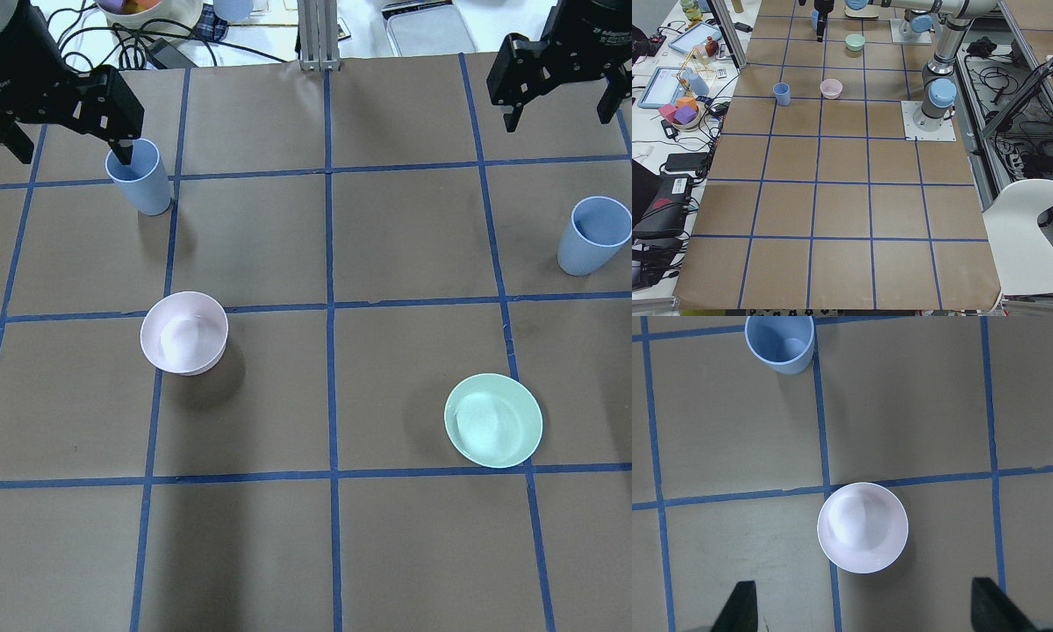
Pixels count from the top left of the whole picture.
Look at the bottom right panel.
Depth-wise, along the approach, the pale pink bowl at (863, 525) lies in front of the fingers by 0.337 metres.
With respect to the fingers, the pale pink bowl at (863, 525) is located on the right.
